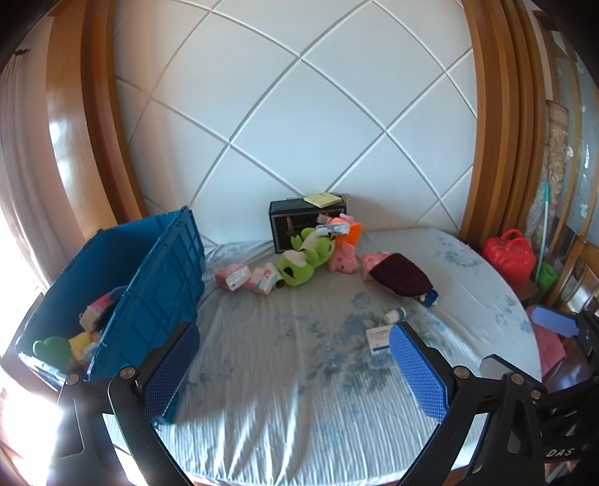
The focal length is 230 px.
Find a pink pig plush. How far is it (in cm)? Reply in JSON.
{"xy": [344, 260], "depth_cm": 76.9}
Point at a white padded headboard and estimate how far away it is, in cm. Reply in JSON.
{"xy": [248, 105], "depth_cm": 70.1}
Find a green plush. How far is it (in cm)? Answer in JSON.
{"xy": [323, 245], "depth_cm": 70.5}
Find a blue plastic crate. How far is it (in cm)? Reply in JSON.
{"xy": [157, 255], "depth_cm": 44.8}
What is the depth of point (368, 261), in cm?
74.0
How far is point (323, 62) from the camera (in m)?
0.606
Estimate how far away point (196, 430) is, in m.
0.382
